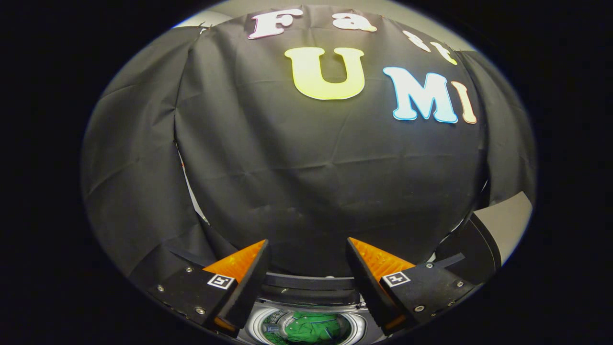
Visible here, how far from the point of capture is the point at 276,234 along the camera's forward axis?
2.141 ft

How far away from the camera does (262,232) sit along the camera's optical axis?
63.5 cm

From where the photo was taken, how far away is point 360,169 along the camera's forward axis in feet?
1.95

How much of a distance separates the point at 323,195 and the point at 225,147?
0.43 metres

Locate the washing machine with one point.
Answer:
(306, 325)

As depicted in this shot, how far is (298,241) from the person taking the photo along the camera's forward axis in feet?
2.25

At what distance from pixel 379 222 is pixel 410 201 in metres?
0.19

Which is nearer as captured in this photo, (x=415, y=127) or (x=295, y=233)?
(x=415, y=127)

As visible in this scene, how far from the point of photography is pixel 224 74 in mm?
400

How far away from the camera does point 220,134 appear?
47.3 cm

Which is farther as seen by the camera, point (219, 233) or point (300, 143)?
point (219, 233)

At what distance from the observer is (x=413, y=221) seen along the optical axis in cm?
66.5

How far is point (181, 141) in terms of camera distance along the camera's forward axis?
418 mm

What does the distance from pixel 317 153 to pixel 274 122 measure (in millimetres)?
201

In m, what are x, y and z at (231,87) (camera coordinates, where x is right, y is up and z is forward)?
(-0.295, 0.389, 0.430)

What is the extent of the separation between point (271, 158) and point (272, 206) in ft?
0.73

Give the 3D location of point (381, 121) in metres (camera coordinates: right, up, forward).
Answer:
(0.277, 0.256, 0.534)

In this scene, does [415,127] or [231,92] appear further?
[415,127]
